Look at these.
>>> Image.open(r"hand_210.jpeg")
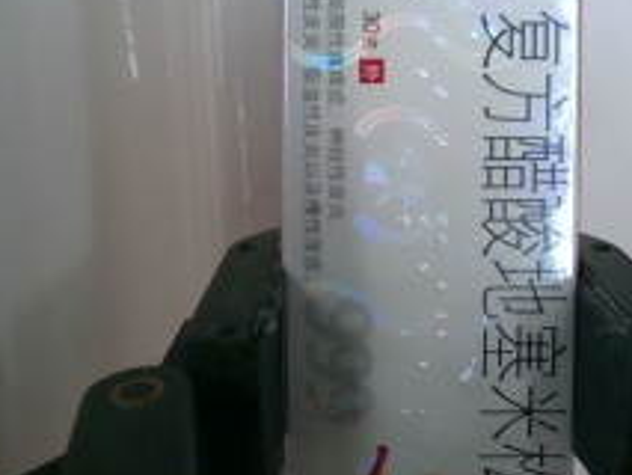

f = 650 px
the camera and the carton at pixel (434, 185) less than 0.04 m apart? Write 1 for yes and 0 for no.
0

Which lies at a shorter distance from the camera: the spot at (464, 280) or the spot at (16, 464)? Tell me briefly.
The spot at (464, 280), it seems.

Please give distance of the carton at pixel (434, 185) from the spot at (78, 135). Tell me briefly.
Somewhere around 0.136 m.

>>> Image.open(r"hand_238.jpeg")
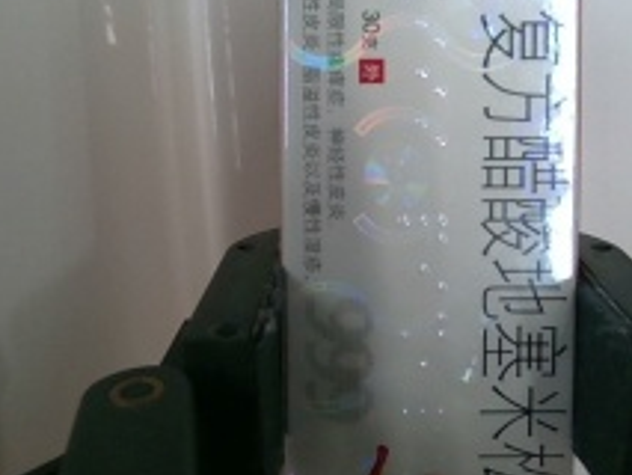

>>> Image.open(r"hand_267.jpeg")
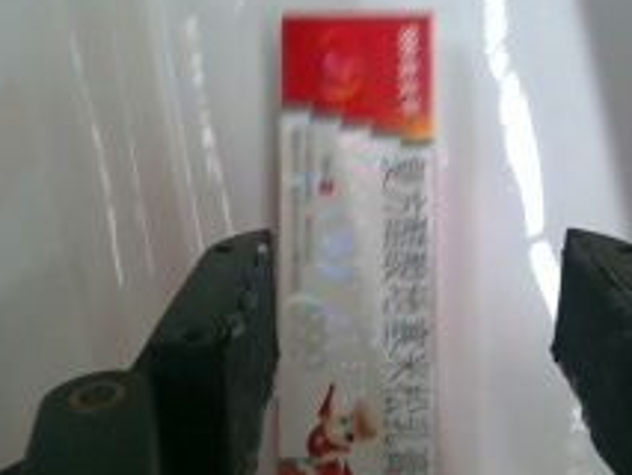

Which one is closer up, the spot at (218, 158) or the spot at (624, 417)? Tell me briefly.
The spot at (624, 417) is the nearer one.

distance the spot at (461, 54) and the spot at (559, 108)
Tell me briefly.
Straight line: 0.033 m.

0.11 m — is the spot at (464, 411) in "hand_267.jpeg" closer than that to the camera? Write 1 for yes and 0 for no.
0

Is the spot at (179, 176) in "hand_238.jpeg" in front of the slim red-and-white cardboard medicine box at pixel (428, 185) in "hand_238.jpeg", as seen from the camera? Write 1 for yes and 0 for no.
0

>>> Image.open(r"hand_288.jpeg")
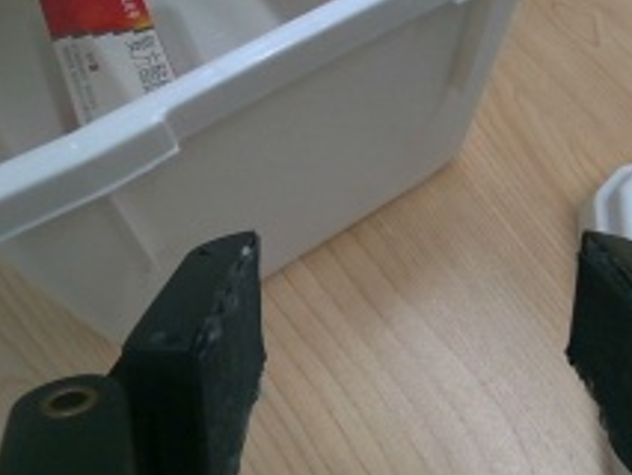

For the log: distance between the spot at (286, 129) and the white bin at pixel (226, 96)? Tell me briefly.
They're about 0.032 m apart.

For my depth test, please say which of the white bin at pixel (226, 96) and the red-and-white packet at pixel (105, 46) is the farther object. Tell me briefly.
The red-and-white packet is more distant.

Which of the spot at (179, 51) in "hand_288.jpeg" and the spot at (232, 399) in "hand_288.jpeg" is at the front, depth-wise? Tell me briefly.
The spot at (232, 399) in "hand_288.jpeg", by the look of it.

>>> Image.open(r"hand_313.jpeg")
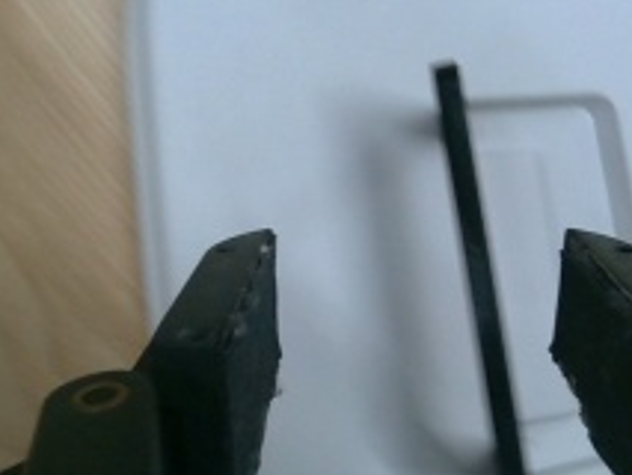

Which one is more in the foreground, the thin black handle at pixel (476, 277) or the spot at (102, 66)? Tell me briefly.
The thin black handle at pixel (476, 277) is closer.

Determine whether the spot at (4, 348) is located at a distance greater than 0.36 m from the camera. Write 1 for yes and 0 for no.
0

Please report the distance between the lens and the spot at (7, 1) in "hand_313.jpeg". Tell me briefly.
Somewhere near 0.202 m.

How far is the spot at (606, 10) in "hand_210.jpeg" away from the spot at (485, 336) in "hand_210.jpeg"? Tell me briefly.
It comes to 0.139 m.

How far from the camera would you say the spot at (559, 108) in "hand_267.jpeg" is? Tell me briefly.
Close to 0.188 m.

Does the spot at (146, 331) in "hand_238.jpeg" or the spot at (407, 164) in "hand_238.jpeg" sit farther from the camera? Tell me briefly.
Looks like the spot at (146, 331) in "hand_238.jpeg".

